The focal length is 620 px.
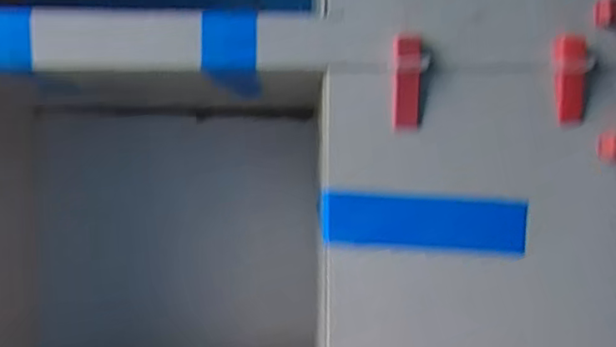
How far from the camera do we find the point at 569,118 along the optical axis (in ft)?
1.607

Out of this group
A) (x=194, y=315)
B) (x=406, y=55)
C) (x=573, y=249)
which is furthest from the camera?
(x=194, y=315)

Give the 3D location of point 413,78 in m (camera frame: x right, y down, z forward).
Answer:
(0.082, -0.073, 0.482)

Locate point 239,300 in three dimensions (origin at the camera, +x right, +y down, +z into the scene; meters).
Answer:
(-0.091, 0.170, 0.832)

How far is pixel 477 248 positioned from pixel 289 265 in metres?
0.348

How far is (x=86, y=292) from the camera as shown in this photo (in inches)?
32.30

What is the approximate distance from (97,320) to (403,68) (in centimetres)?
55.6

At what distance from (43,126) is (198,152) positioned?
0.202m

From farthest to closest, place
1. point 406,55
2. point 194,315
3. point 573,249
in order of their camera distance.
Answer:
point 194,315 → point 573,249 → point 406,55

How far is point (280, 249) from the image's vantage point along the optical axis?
82.7 centimetres

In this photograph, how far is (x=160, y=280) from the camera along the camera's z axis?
0.839 m

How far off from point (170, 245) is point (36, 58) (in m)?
0.402

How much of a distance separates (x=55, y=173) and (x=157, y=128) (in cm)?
14.5

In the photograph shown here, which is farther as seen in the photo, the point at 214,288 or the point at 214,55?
the point at 214,288

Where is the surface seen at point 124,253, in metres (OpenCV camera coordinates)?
(-0.246, 0.107, 0.838)

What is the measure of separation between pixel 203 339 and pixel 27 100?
0.386 meters

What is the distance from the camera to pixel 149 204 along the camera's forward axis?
2.789 ft

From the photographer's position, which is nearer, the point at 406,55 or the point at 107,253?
the point at 406,55

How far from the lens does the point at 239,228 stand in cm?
84.4

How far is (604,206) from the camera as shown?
0.503 meters

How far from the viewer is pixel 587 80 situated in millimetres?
486

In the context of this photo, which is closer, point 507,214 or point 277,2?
point 507,214

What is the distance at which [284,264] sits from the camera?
2.705 ft
